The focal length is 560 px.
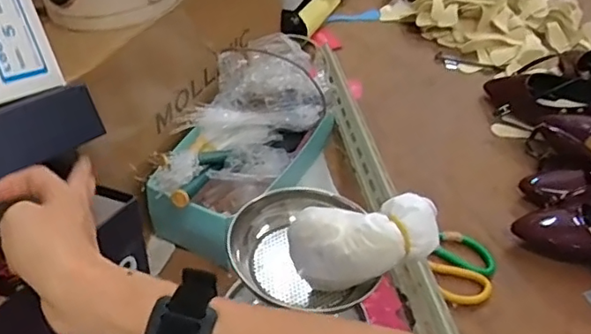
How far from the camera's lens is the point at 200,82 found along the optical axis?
0.781 metres

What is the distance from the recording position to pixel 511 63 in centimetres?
109.3

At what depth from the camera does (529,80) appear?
3.172 ft

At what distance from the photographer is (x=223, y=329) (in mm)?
311

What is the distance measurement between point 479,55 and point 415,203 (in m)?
0.774

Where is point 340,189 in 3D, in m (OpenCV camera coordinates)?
(0.066, 0.033, 0.840)

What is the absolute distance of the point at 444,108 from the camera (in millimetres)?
967

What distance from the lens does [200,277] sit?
33.0cm

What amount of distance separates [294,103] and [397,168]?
0.200 meters

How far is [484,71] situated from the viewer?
108.0 cm

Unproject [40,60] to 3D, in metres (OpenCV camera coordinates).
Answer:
(-0.221, -0.092, 0.472)

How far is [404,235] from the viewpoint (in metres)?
0.434

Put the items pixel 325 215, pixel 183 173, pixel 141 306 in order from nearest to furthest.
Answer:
1. pixel 141 306
2. pixel 325 215
3. pixel 183 173

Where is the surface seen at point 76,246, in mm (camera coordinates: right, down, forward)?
(-131, 47, 330)

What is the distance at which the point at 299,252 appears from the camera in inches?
16.95

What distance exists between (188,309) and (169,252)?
44.2cm

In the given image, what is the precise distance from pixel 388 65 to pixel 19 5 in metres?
0.759

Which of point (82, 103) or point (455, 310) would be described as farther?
point (455, 310)

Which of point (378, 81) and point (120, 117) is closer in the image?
point (120, 117)

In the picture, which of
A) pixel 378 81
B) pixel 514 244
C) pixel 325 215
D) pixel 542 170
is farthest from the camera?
pixel 378 81

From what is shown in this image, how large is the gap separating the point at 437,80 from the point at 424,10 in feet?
0.684

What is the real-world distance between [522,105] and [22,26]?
772mm

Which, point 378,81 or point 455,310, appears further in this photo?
point 378,81
